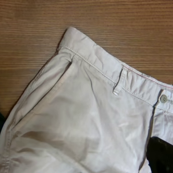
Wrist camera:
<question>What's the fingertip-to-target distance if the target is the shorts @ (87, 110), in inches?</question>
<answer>7.7 in</answer>
